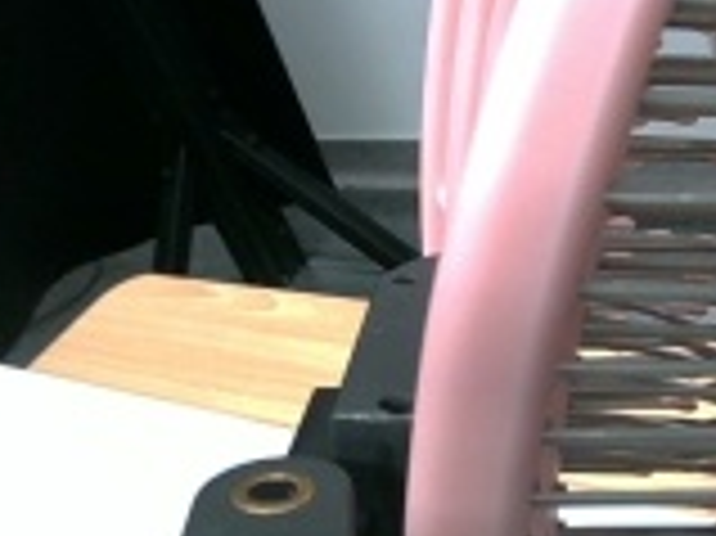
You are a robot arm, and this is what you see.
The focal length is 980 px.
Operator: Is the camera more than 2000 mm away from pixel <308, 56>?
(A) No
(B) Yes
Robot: A
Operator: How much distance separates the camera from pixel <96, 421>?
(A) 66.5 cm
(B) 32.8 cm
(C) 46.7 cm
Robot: C
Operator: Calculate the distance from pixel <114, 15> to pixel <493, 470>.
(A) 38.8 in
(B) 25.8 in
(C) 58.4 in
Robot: C
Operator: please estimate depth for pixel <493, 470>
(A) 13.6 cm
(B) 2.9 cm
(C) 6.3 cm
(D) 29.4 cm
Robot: C
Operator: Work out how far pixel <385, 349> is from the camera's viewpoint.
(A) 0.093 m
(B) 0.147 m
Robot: A
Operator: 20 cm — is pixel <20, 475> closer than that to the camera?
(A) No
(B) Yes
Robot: A
